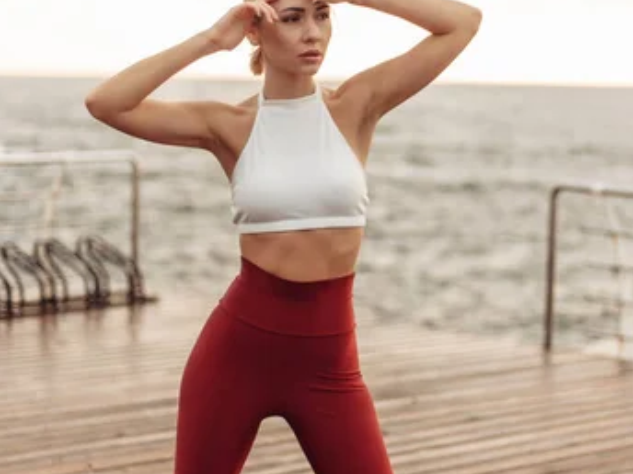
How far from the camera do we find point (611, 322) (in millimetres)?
26147

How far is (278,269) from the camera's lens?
2.95m

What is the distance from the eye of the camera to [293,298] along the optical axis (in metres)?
2.97

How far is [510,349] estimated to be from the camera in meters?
8.51

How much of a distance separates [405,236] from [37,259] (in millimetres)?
29571

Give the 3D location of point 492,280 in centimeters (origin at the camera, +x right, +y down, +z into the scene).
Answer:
(393, 97, 3235)

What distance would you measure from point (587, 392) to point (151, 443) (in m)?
2.36

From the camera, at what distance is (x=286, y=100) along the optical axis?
3.01 meters

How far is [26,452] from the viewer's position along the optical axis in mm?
5915

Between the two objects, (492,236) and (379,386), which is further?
(492,236)

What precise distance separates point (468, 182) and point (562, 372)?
46666 millimetres

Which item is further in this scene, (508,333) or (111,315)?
(508,333)

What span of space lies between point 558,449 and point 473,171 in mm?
52923

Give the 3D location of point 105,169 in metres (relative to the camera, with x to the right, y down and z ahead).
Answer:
(-8.06, -2.57, 55.65)

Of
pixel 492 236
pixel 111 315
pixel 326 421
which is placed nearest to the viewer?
pixel 326 421

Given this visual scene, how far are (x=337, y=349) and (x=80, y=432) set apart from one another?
350cm

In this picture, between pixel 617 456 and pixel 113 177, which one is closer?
pixel 617 456

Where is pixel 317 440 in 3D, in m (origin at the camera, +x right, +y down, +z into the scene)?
(0.00, 0.42, 2.97)

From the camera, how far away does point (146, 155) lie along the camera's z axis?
212 feet

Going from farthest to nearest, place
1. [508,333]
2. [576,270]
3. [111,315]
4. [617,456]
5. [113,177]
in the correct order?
1. [113,177]
2. [576,270]
3. [508,333]
4. [111,315]
5. [617,456]

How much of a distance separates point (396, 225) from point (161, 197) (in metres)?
8.40

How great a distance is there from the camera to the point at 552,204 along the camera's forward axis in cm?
829

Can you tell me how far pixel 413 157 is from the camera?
2536 inches
